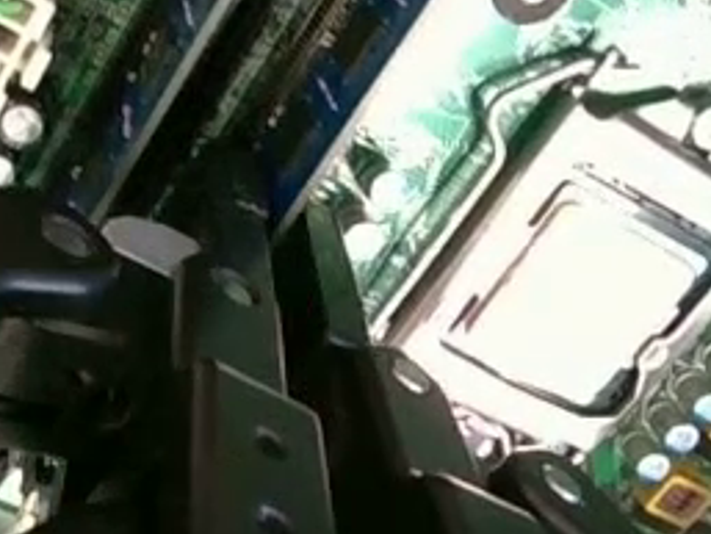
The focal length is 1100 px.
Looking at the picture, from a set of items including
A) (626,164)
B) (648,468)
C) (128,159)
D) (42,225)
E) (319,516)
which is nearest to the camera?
(319,516)

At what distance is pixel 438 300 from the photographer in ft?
0.603

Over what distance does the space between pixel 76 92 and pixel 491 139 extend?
6.4cm

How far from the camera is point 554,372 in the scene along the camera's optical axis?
0.194 metres

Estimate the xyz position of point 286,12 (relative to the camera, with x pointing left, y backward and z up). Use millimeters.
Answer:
(10, -158, 36)

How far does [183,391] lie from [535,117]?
94 mm

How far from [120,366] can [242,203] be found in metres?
0.046

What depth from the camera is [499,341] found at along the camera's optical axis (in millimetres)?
189

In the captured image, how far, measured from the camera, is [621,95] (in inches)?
6.95

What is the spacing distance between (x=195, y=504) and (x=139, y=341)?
0.034m

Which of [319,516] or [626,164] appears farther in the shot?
[626,164]

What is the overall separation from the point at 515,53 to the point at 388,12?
0.089 ft

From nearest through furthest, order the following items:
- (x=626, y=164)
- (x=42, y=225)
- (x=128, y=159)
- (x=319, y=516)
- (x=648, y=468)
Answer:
(x=319, y=516) < (x=42, y=225) < (x=128, y=159) < (x=626, y=164) < (x=648, y=468)

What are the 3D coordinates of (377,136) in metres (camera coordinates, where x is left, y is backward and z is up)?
(-0.003, -0.172, 0.020)

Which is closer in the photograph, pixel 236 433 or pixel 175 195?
pixel 236 433

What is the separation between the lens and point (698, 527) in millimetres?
226

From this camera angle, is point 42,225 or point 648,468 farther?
point 648,468

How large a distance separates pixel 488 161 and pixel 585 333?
36 millimetres

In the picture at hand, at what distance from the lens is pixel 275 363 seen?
0.114m

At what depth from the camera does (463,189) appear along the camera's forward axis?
17.8 centimetres

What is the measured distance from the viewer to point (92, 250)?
0.374 feet

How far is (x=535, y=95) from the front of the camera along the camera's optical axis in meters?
0.174

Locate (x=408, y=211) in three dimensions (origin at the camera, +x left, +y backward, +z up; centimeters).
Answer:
(-0.8, -17.8, 0.9)
